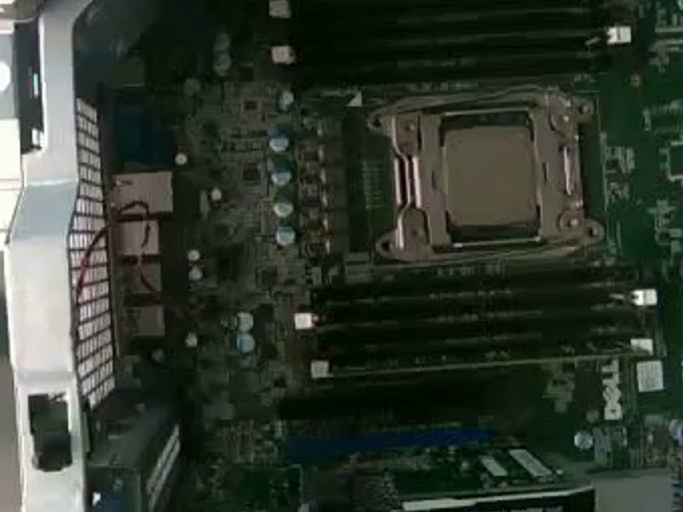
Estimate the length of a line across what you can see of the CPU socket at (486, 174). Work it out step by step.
Physical size ≈ 8.2 cm
Edges: (396, 180), (578, 168)
Apparent size = sqrt((578 - 396)^2 + (180 - 168)^2) = 182 px
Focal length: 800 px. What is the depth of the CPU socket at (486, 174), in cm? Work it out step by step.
Distance from the camera = focal length * physical size / apparent size = 800 * 8.2 / 182 = 36.0 cm
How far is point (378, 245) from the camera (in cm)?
35.7
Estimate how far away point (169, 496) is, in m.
0.296
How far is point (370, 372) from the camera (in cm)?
35.2
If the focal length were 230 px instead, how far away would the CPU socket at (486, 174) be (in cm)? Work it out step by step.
Distance from the camera = focal length * physical size / apparent size = 230 * 8.2 / 182 = 10.4 cm
